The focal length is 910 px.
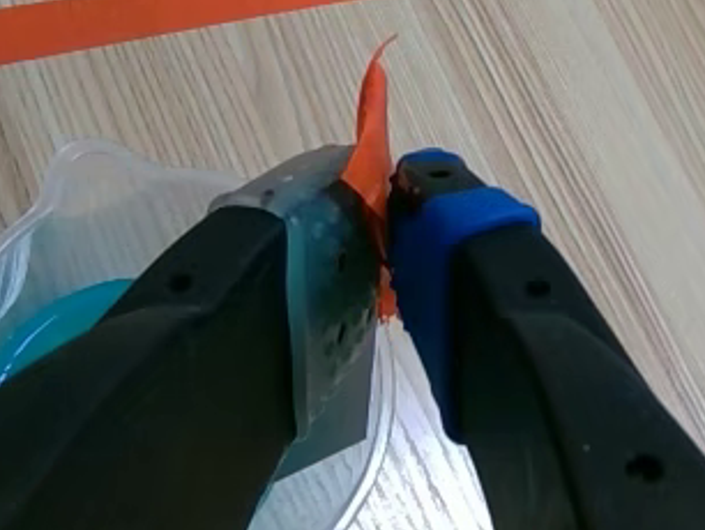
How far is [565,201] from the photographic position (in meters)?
0.350

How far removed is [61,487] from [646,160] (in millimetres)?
341

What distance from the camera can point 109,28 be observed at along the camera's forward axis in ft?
1.013

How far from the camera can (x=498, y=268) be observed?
0.315ft

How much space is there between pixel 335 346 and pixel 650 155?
0.288 metres

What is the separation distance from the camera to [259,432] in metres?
0.105

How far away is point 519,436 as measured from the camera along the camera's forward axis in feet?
0.270

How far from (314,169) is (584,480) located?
0.212 feet

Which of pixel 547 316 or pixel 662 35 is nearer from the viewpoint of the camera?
pixel 547 316

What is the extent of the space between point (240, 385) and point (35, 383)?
2.4cm

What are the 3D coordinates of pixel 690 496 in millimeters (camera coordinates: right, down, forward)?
(24, 17, 64)

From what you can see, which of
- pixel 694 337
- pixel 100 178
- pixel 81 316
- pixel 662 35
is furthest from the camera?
pixel 662 35

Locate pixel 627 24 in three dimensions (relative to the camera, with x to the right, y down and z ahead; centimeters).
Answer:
(12.5, -10.9, 39.1)

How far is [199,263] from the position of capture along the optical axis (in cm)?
9.7

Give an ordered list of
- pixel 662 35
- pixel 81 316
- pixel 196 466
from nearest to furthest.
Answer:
1. pixel 196 466
2. pixel 81 316
3. pixel 662 35

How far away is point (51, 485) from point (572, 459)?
37mm

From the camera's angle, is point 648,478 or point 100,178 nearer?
point 648,478

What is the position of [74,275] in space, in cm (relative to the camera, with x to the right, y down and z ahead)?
(-8.1, 0.2, 28.2)

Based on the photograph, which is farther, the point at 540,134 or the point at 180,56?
the point at 540,134

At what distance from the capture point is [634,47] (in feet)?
1.276

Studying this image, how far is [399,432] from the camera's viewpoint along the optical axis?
301 millimetres

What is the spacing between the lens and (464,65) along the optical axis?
35.4cm

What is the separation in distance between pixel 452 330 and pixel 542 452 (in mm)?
35
